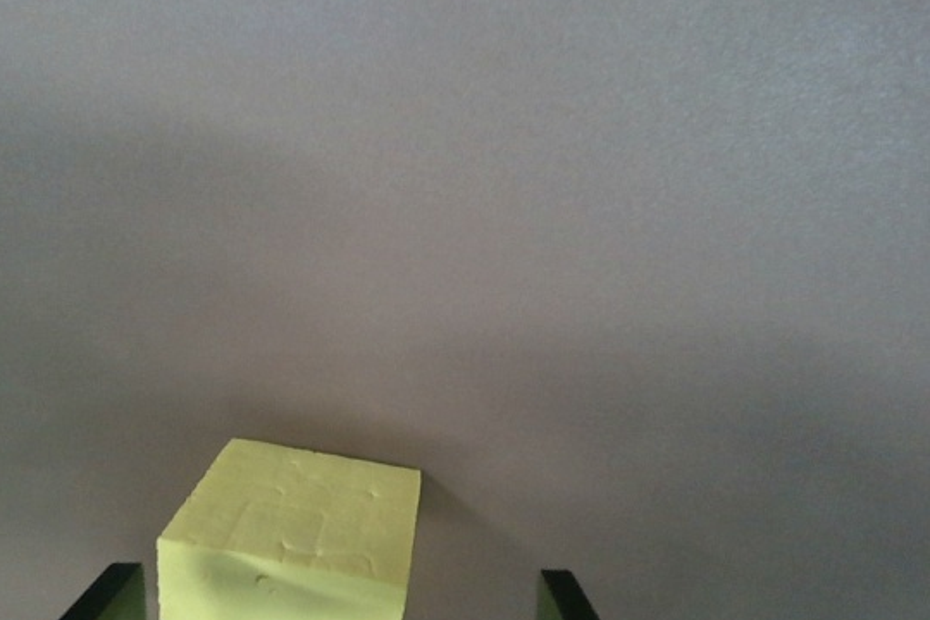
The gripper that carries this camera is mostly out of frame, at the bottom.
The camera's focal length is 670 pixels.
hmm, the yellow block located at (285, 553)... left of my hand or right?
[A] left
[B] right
[A] left

